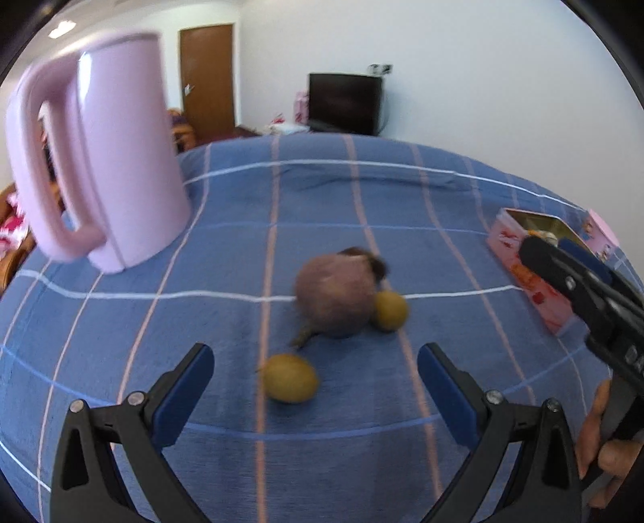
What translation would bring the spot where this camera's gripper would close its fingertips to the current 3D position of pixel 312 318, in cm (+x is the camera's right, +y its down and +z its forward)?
(-0.1, -1.2, 0.2)

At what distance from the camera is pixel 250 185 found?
26.5cm

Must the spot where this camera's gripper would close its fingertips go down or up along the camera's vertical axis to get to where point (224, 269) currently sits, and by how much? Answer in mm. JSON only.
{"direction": "up", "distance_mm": 39}

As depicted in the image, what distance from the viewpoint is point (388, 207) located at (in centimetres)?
25.9

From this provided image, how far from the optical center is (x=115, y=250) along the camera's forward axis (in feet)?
0.554

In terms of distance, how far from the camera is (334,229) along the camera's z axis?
9.16 inches

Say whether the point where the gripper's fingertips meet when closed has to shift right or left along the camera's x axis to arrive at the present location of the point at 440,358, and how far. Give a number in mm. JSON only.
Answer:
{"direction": "right", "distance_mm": 51}

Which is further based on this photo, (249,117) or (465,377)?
(249,117)

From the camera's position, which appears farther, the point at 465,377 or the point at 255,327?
the point at 255,327

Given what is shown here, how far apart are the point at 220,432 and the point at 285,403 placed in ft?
0.128

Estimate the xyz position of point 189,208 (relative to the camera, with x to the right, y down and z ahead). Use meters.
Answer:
(-0.142, -0.076, 0.246)

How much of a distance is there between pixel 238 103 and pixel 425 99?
11.335ft

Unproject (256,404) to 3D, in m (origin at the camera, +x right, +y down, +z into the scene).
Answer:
(-0.031, 0.069, 0.116)

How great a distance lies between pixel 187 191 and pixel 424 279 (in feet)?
0.935

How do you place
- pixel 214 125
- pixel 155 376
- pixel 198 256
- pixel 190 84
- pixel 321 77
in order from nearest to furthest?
pixel 155 376, pixel 198 256, pixel 321 77, pixel 190 84, pixel 214 125

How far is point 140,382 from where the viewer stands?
0.364 ft

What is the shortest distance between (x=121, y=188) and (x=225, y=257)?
112 mm

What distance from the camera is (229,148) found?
10.47 inches

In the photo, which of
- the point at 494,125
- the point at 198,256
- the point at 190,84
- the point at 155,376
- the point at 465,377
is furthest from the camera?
the point at 190,84

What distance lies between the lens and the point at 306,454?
3.89 inches

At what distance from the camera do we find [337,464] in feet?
0.311

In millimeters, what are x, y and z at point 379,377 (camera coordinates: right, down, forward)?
(38, 60, 132)

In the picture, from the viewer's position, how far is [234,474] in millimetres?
86

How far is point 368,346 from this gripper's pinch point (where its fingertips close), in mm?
39

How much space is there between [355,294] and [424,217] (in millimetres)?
184

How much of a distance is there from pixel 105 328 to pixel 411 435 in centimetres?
21.9
